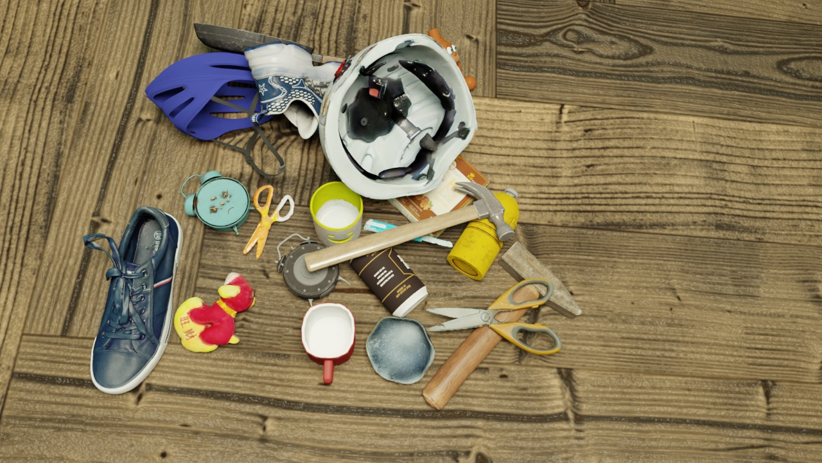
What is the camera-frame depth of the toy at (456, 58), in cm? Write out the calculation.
Edges: (432, 29), (476, 86)
Real size across the view ~ 13.2 cm
Apparent size = sqrt((476 - 432)**2 + (86 - 29)**2) = 72 px
Focal length ~ 590 px
Distance from the camera = focal length * real size / apparent size = 590 * 13.2 / 72 = 108.2 cm
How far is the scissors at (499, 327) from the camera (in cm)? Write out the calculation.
Edges: (427, 310), (552, 294)
Real size across the view ~ 20.2 cm
Apparent size = sqrt((552 - 427)**2 + (310 - 294)**2) = 126 px
Distance from the camera = focal length * real size / apparent size = 590 * 20.2 / 126 = 94.6 cm
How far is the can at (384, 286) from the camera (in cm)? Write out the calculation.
Edges: (365, 255), (413, 309)
Real size across the view ~ 11.8 cm
Apparent size = sqrt((413 - 365)**2 + (309 - 255)**2) = 72 px
Distance from the camera = focal length * real size / apparent size = 590 * 11.8 / 72 = 96.7 cm
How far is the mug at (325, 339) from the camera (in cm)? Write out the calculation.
Edges: (328, 303), (328, 384)
Real size across the view ~ 12.6 cm
Apparent size = 384 - 303 = 81 px
Distance from the camera = focal length * real size / apparent size = 590 * 12.6 / 81 = 91.8 cm
